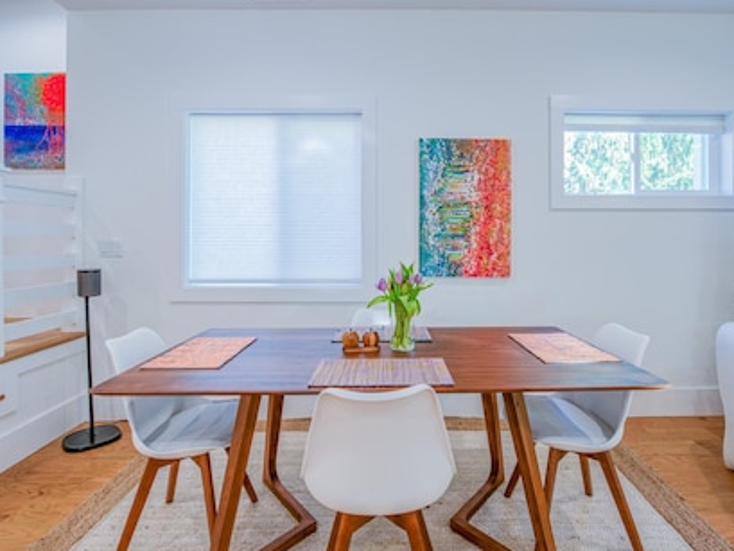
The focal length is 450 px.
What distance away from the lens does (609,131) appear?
308cm

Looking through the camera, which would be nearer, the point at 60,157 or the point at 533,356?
the point at 533,356

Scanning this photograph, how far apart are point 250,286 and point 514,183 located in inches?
77.2

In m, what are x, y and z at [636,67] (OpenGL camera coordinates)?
(1.89, 1.46, -2.98)

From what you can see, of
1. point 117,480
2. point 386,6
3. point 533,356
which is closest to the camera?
point 533,356

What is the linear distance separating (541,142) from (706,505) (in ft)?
7.26

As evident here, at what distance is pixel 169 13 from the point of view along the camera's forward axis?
3077mm

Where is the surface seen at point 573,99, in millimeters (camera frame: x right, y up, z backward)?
(1437, 1228, -2990)

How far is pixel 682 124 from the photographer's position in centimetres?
306

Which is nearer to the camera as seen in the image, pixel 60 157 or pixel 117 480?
pixel 117 480

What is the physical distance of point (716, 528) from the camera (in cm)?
192

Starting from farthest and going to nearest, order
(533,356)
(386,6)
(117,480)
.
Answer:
(386,6) → (117,480) → (533,356)

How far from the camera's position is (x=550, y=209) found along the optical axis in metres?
3.06

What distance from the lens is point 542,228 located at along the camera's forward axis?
10.1ft

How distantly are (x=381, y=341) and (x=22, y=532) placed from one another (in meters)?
1.70

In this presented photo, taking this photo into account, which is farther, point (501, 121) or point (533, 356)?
point (501, 121)

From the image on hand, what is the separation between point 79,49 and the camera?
3.10m

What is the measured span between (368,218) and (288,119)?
0.91m

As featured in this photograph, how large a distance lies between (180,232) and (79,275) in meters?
0.64

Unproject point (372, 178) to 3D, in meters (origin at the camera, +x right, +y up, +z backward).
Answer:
(0.05, 0.68, -3.08)

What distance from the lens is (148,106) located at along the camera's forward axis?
312cm

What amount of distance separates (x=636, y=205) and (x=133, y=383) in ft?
10.3

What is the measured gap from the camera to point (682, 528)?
1.93 meters
